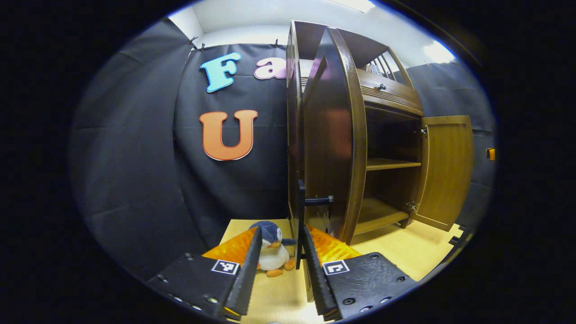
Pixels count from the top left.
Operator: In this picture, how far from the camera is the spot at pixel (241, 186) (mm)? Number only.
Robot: 733
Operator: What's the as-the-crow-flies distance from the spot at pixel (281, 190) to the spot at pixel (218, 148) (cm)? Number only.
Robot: 42.4
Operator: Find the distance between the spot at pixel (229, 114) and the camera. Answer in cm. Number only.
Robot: 67.8
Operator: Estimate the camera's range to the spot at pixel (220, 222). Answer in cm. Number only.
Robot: 73.1
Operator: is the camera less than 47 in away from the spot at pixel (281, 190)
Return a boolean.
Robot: true
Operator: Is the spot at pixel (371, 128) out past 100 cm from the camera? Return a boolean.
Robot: false
